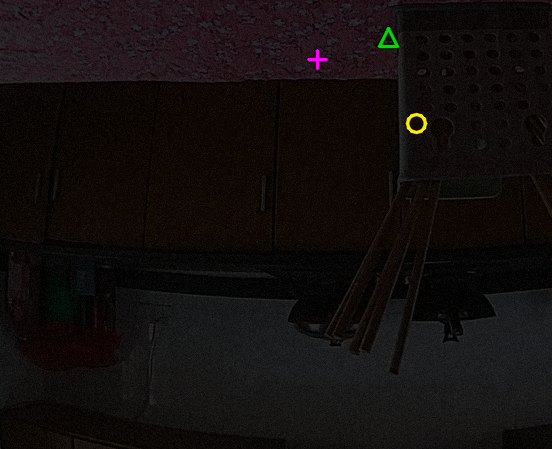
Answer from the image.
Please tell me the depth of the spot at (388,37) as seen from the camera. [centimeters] 43
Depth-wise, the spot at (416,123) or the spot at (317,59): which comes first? spot at (416,123)
